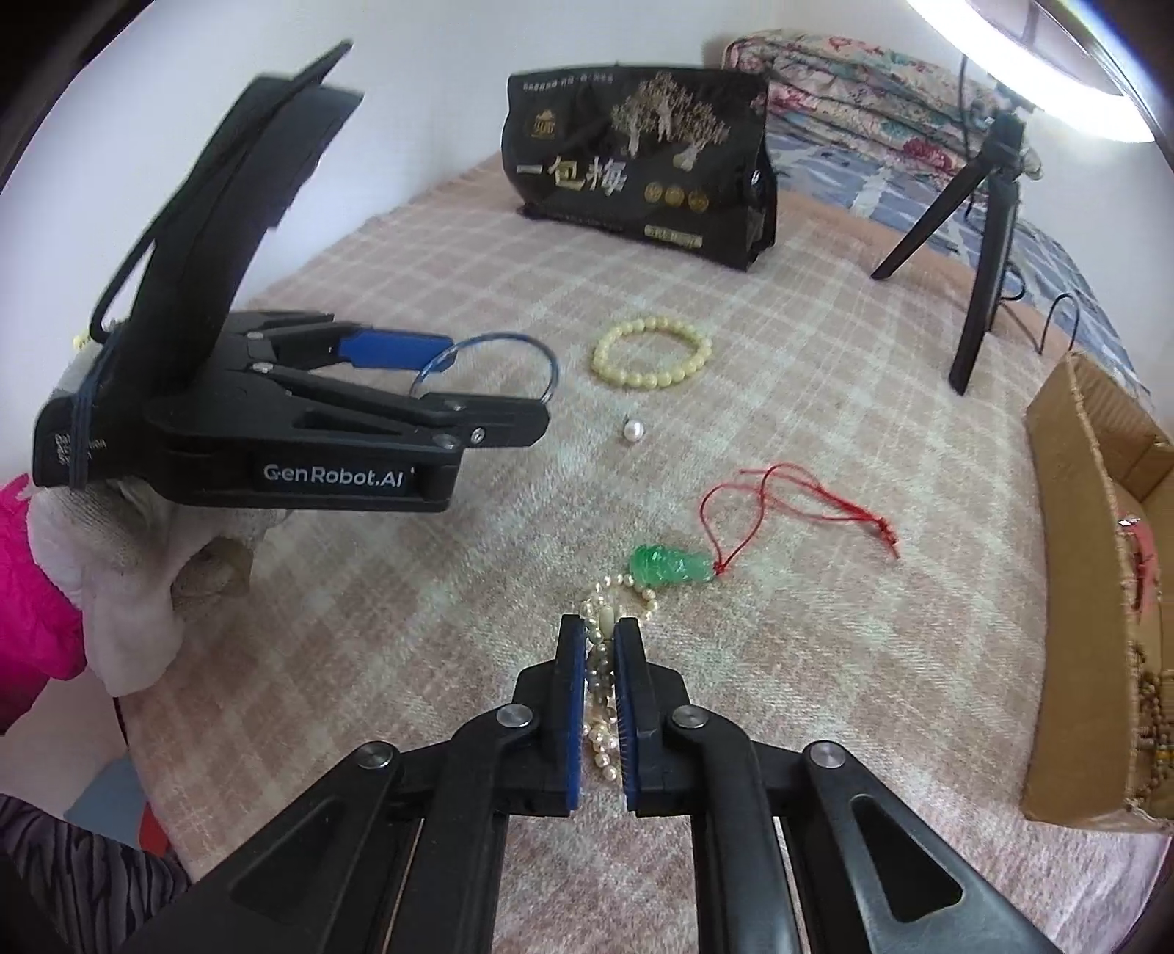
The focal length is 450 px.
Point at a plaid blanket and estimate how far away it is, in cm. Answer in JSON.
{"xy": [393, 627], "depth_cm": 16.0}
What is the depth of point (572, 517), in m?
0.179
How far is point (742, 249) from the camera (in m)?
0.265
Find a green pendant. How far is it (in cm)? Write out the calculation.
Location: (654, 564)
Edge pixels: (630, 568), (712, 561)
Span in pixels = √((712 − 630)² + (568 − 561)²) = 82 px
True span ≈ 3.1 cm
Distance = focal length × true span / span in pixels = 450 × 3.1 / 82 = 17.0 cm
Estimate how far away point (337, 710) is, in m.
0.143
